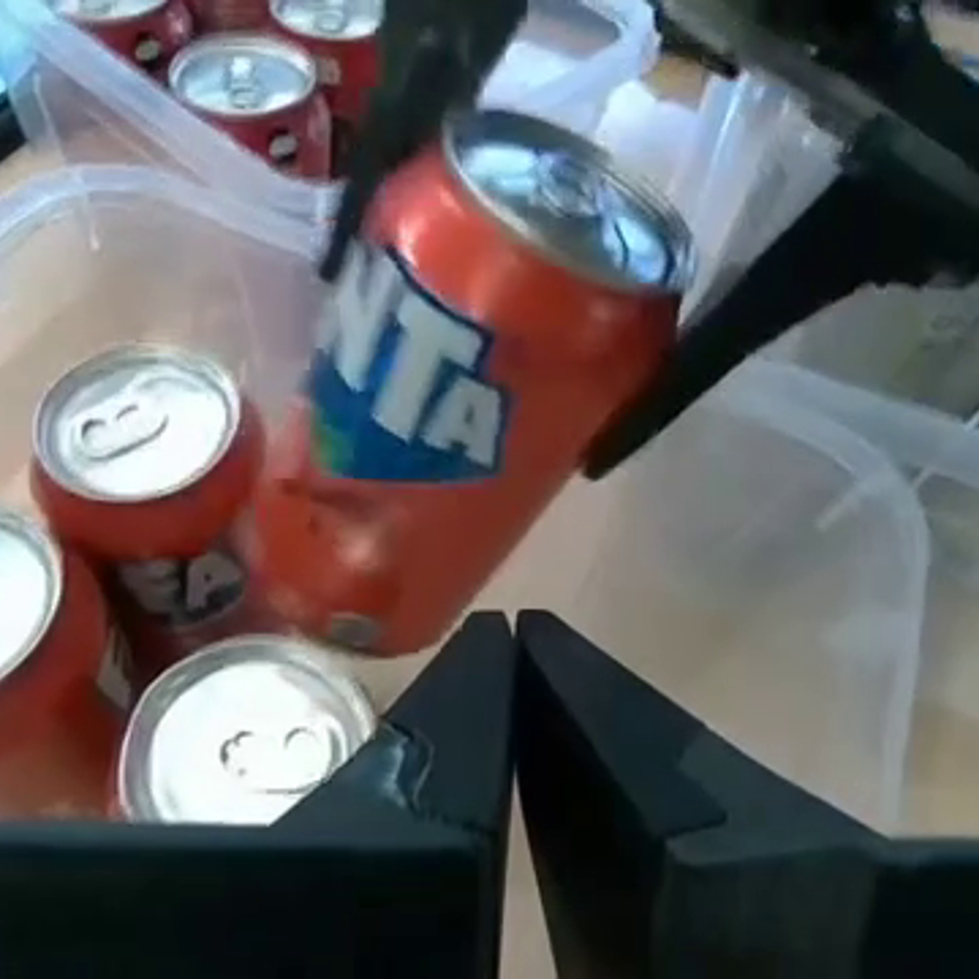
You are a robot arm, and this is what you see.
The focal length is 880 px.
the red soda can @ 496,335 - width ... 5.9 cm
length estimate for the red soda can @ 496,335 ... 11.5 cm
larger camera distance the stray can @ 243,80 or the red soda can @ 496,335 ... the stray can
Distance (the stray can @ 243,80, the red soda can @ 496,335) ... 24.1 cm
